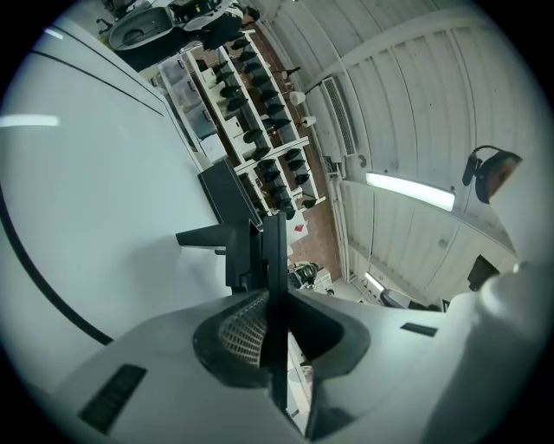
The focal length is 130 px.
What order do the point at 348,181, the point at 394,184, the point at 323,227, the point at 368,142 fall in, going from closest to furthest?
the point at 394,184 < the point at 368,142 < the point at 348,181 < the point at 323,227

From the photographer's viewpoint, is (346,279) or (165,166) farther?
(346,279)

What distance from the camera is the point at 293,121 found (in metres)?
2.125

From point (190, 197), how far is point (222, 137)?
6.900 ft

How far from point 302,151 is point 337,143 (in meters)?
0.745

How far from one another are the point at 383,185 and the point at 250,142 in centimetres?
187.1

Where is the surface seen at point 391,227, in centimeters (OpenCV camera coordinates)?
(219.5, 6.1, 200.5)

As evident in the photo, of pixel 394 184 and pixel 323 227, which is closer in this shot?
pixel 394 184

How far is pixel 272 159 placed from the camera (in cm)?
169.7

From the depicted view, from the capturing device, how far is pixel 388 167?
1560 mm

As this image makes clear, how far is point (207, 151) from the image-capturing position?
1.449m

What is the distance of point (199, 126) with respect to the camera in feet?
4.282

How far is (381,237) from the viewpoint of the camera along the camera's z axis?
2.381 metres

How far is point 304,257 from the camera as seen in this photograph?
12.062ft

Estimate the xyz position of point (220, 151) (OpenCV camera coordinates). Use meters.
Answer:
(-0.726, -0.955, 1.502)

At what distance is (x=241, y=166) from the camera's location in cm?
163.1

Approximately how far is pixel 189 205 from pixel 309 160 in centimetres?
281.2

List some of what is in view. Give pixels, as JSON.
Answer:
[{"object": "handset", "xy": [276, 251]}]
